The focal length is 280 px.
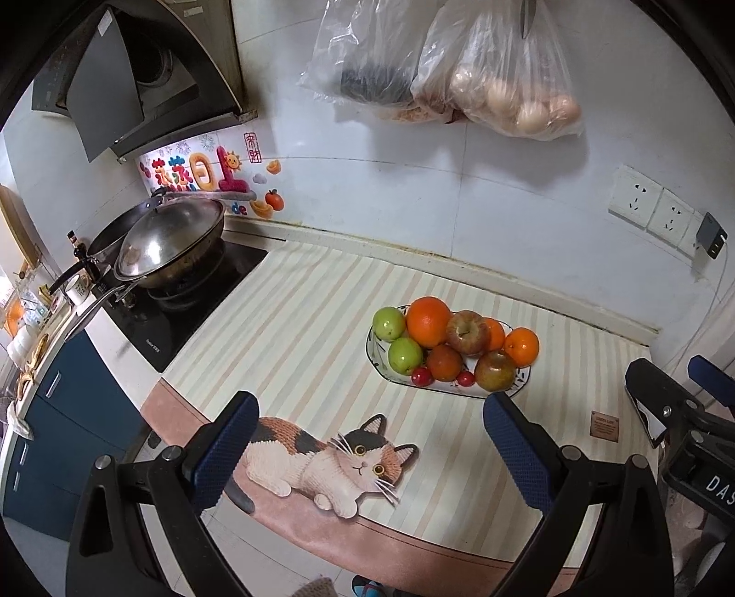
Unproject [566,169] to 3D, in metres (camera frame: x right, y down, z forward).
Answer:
(0.309, -0.223, 0.320)

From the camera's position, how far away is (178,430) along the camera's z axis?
0.38 m

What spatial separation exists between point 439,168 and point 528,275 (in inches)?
10.79

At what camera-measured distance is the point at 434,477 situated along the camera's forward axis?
0.34 meters

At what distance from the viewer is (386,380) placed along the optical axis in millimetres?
443

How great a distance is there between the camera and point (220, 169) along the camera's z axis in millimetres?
632

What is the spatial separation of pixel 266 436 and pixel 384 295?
1.132 feet

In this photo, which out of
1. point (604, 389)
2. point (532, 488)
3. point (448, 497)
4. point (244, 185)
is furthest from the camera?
point (244, 185)

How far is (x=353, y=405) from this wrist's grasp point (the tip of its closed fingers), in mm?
310

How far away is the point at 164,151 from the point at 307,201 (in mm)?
626

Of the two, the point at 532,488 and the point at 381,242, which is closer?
the point at 532,488

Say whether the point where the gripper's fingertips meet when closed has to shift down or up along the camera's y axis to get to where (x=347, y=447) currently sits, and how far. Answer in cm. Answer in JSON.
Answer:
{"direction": "down", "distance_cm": 16.1}

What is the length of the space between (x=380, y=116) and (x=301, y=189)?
0.29m

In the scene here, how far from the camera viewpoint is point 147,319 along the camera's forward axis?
0.56 metres

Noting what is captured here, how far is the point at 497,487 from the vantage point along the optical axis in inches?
12.32

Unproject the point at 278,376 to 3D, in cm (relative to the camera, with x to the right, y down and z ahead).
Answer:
(-15.6, 11.1, 45.6)

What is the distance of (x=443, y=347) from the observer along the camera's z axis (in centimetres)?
41.0

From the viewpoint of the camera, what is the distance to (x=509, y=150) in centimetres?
35.0

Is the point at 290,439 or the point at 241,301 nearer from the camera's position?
the point at 290,439

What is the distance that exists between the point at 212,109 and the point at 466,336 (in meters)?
0.63

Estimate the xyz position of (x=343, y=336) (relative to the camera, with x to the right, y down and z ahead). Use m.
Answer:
(-0.046, 0.044, 0.506)

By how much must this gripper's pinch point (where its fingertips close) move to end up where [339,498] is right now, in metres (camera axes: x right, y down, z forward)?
(-0.041, 0.220, 0.192)

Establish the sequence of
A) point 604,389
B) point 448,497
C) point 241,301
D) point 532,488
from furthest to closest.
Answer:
1. point 241,301
2. point 604,389
3. point 448,497
4. point 532,488

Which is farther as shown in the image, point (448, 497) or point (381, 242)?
point (381, 242)

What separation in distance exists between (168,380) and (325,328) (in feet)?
1.14

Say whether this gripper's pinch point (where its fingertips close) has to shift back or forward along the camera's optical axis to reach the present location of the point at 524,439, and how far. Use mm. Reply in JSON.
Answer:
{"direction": "back", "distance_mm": 54}

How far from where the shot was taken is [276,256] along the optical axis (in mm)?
674
